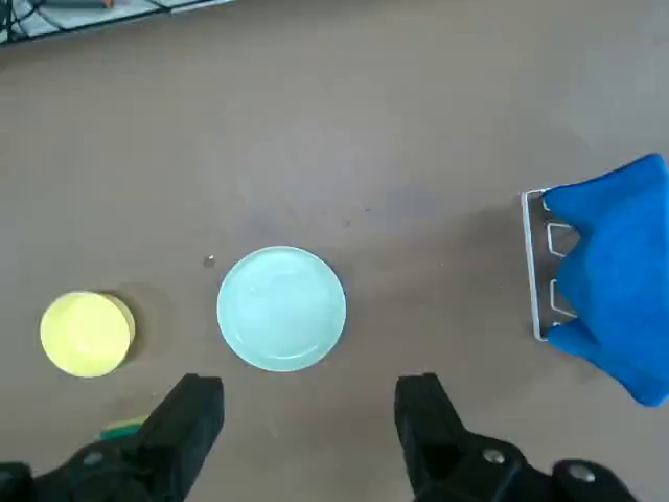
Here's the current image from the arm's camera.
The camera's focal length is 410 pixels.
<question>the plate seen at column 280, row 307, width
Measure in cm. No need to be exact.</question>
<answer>19 cm</answer>
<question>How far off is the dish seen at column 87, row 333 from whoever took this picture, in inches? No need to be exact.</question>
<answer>23 in</answer>
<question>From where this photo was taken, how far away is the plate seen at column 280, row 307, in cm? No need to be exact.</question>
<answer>59 cm</answer>
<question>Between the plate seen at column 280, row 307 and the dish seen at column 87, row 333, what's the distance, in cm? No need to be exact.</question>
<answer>28 cm</answer>
